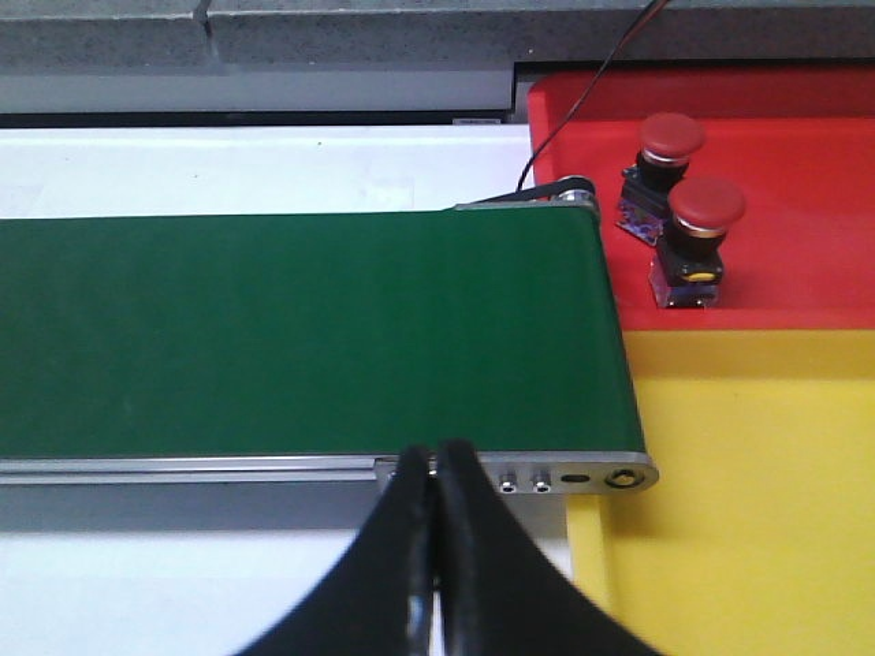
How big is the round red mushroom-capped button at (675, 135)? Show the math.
Real size ~ 3.6 cm
Endpoints: (640, 135), (704, 135)
Apparent size = 704 - 640 = 64 px
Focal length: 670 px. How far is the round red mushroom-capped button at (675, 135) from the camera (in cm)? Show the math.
Distance from the camera = focal length * real size / apparent size = 670 * 3.6 / 64 = 37.7 cm
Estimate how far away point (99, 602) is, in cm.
31.0
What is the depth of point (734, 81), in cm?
50.6
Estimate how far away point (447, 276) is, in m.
0.338
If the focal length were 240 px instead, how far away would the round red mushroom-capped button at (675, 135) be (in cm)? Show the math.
Distance from the camera = focal length * real size / apparent size = 240 * 3.6 / 64 = 13.5 cm
